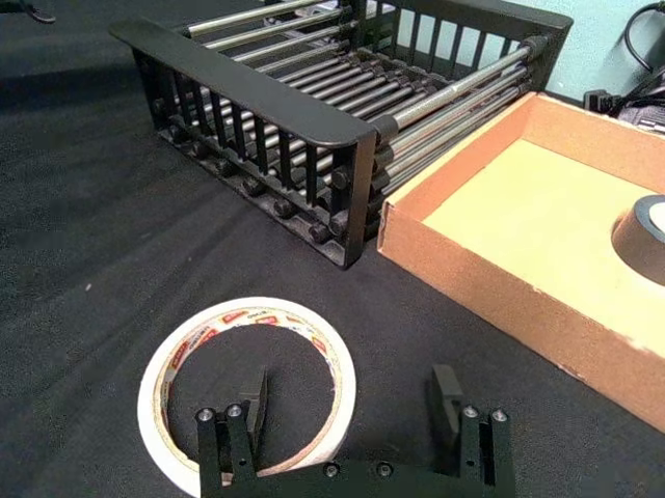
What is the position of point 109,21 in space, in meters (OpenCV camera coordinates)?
(-0.306, -0.318, 0.550)

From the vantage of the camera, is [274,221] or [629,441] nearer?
[629,441]

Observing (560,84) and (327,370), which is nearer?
(327,370)

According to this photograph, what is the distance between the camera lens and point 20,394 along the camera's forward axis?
181 millimetres

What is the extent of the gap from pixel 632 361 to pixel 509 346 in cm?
5.1

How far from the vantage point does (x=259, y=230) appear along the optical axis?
26.2 centimetres

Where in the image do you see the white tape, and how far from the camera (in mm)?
(181, 353), 194 mm

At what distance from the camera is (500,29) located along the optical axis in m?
0.33

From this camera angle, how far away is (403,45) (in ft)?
1.66

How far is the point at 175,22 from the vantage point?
1.821 ft

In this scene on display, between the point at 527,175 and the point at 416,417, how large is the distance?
0.712 feet

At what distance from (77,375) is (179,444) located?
0.206 ft

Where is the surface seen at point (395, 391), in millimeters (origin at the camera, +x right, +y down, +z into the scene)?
(28, 63, 187)

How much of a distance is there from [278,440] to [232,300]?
0.263 feet

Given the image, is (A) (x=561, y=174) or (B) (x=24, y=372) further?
(A) (x=561, y=174)

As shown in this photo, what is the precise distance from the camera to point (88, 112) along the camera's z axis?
14.51 inches

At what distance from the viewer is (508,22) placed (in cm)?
32.1

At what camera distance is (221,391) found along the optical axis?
0.18 m
